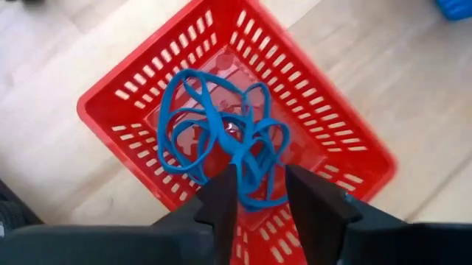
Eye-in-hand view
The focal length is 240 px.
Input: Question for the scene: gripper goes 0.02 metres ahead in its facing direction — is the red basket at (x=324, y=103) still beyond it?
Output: yes
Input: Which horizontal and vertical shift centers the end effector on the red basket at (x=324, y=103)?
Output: Lining up the fingers on the red basket at (x=324, y=103) means moving them 0.044 metres to the right and 0.023 metres up.
